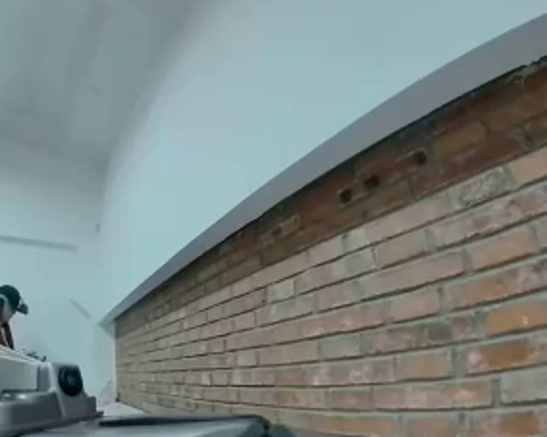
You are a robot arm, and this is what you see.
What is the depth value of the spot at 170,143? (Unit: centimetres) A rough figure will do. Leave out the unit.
140
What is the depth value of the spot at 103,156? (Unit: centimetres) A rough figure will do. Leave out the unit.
293
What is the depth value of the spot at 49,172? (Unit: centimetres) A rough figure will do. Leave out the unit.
252
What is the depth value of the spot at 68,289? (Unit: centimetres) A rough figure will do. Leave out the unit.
221
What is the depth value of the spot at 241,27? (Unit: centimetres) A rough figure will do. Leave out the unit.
111
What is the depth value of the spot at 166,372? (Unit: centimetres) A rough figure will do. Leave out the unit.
128
